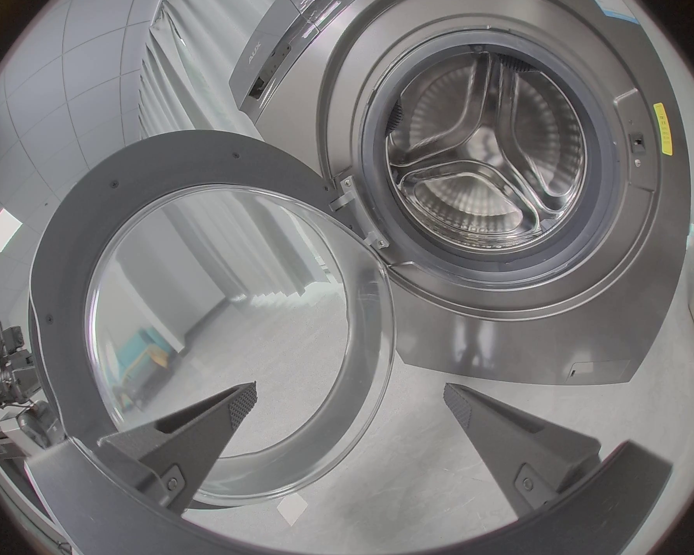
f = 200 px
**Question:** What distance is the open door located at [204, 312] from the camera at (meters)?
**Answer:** The depth is 2.63 meters.

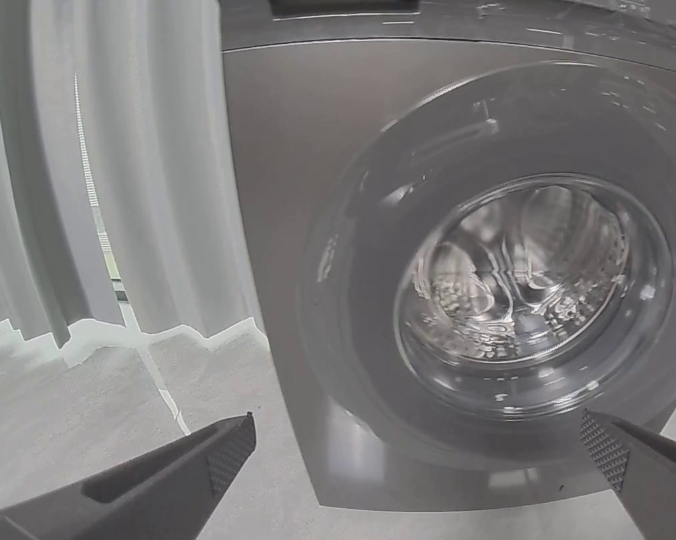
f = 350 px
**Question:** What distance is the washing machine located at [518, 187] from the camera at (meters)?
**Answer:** The depth is 0.25 meters.

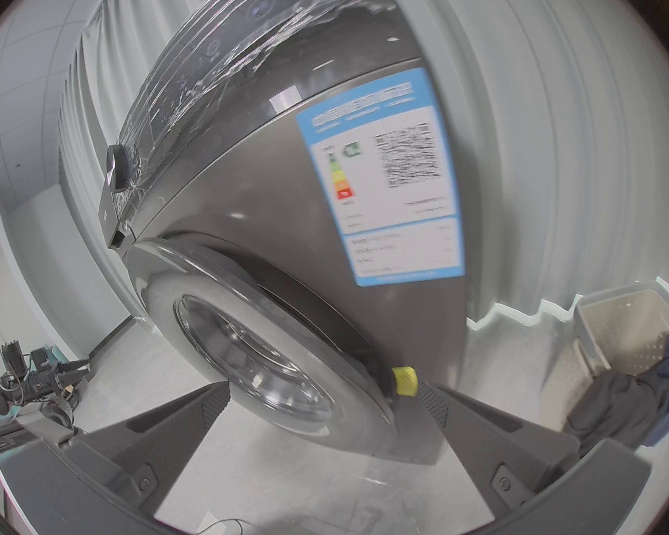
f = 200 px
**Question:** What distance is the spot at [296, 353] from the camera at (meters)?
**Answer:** The depth is 0.13 meters.

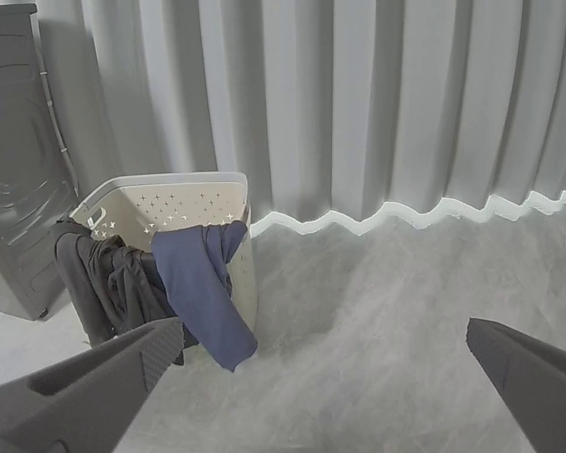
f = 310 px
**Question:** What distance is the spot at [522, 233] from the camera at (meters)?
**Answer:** The depth is 0.93 meters.

